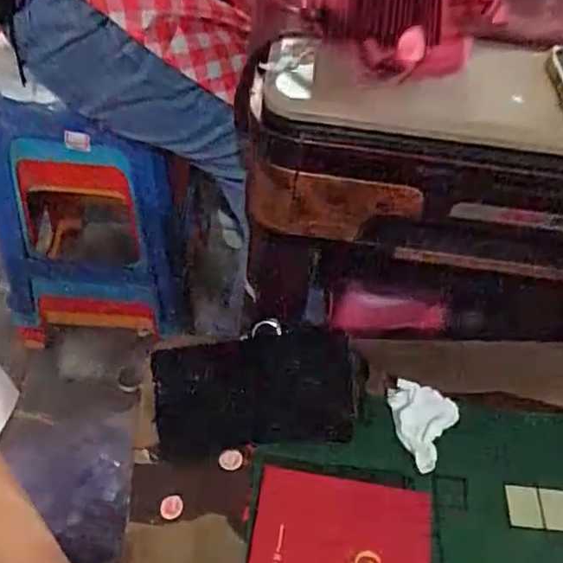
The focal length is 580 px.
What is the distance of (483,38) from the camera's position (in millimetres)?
536

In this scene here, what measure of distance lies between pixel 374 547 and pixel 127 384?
782 mm

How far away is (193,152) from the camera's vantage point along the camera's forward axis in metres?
0.79

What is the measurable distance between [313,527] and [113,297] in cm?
73.5

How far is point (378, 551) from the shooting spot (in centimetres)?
43.9

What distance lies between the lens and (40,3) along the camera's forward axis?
0.70 metres

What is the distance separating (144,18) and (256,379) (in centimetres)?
41.4

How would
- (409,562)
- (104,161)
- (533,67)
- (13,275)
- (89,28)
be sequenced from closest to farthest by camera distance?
(409,562) < (533,67) < (89,28) < (104,161) < (13,275)

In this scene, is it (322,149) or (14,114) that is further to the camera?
(14,114)

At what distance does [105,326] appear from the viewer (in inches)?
44.09

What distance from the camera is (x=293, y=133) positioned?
470mm

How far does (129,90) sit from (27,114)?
18.8cm

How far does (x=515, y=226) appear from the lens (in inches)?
19.37

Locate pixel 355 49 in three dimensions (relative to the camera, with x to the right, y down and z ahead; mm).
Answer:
(51, -161, 441)

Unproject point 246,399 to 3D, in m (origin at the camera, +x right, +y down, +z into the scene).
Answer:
(-0.036, 0.121, 0.569)

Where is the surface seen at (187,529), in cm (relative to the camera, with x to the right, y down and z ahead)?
(-8.3, 21.8, 47.8)

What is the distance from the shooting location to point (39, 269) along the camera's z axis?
104.8cm

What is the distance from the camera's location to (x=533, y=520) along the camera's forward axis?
515 mm

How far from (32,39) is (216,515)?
0.61 metres

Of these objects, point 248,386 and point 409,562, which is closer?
point 409,562

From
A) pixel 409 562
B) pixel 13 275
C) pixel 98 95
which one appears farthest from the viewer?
pixel 13 275

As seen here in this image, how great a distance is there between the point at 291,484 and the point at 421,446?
0.14 metres

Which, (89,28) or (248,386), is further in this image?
(89,28)
